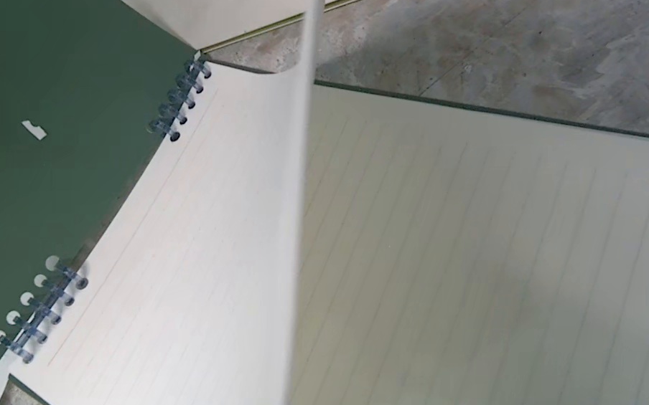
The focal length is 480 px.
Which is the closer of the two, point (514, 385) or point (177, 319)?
point (514, 385)

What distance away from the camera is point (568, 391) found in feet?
0.551

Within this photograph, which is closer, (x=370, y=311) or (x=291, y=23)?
(x=370, y=311)

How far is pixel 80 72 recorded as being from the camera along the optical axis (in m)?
0.226

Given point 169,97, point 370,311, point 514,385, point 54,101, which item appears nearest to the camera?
point 514,385

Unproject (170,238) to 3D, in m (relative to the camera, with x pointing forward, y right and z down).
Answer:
(0.225, -0.075, 0.016)

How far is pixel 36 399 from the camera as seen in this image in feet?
0.711

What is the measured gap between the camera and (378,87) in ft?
0.773

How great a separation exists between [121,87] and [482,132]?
173mm

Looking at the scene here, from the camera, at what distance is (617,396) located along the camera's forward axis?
16.4 centimetres

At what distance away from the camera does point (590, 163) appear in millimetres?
196

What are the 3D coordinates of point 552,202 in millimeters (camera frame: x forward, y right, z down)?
(193, 81, 0)

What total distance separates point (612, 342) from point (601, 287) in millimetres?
17

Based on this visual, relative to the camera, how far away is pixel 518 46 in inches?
8.84

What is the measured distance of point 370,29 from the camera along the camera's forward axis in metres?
0.252

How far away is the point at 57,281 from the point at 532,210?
0.693 feet

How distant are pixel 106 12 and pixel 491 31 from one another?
0.614ft

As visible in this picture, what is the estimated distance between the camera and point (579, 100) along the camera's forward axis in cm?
20.7

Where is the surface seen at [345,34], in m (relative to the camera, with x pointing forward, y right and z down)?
(0.255, 0.009, -0.081)

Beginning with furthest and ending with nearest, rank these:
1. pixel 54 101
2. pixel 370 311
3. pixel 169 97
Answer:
1. pixel 169 97
2. pixel 54 101
3. pixel 370 311

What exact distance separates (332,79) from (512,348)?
138mm

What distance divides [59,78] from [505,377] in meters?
0.224

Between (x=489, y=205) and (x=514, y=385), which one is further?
(x=489, y=205)
